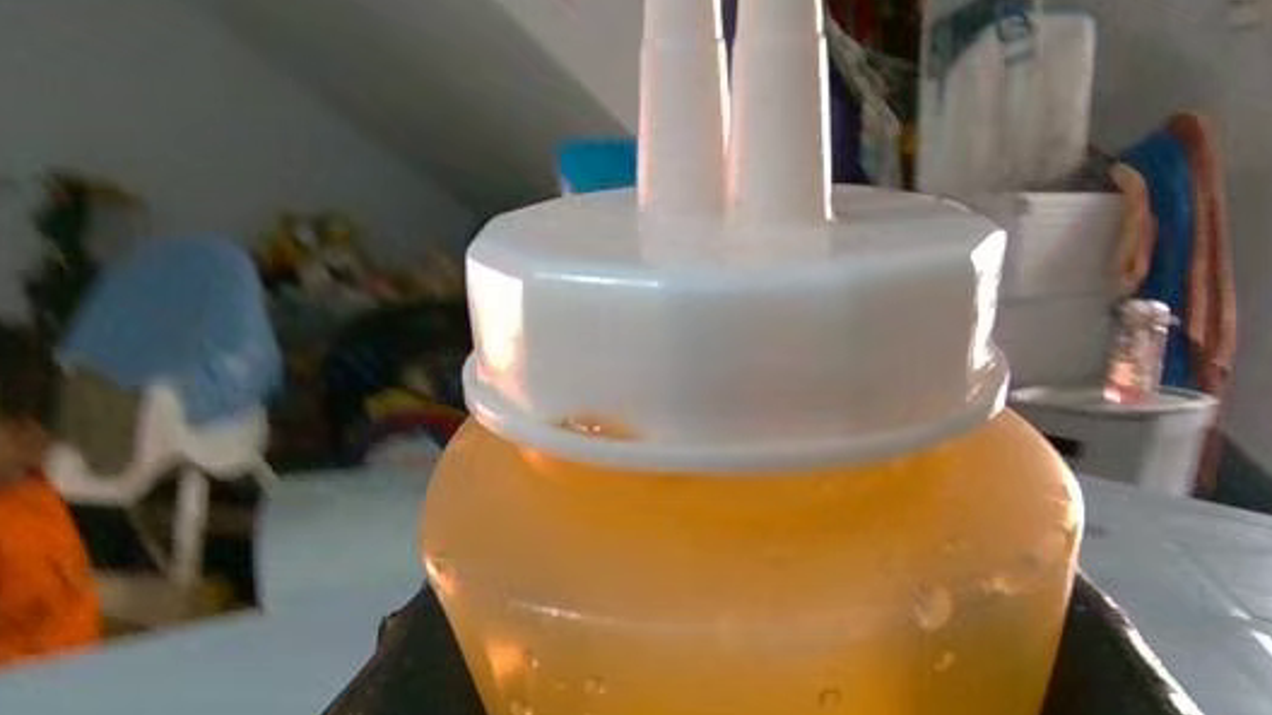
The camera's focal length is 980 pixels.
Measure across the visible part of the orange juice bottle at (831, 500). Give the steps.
True size ≈ 4.4 cm
Edges: (427, 500), (1078, 500)
Apparent size = 1078 - 427 = 651 px
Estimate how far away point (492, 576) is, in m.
0.060
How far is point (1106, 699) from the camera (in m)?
0.063
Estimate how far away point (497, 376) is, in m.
0.063
